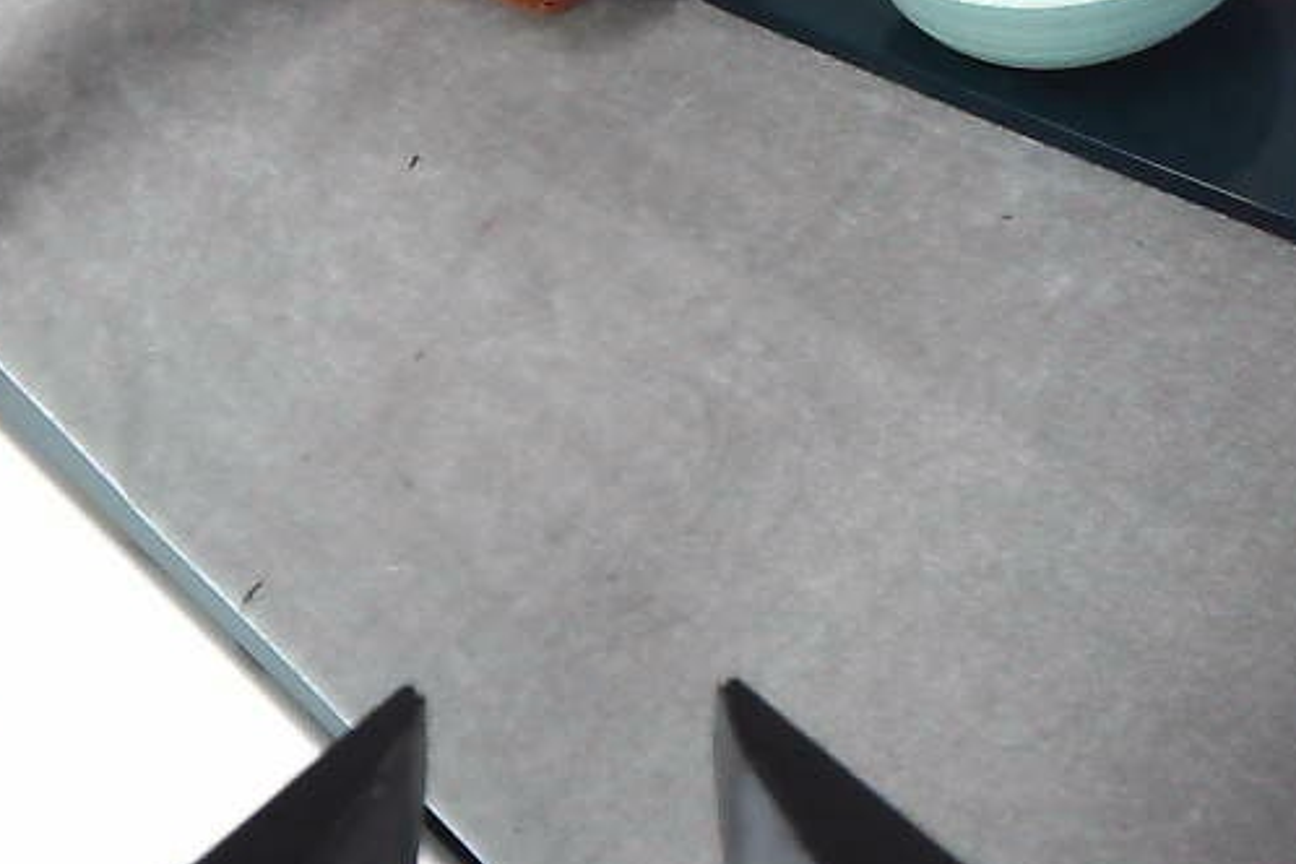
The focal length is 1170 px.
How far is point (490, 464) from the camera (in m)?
0.354
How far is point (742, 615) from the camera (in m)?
0.311
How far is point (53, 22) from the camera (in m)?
0.511
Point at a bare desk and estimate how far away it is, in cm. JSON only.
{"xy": [753, 420], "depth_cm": 33.0}
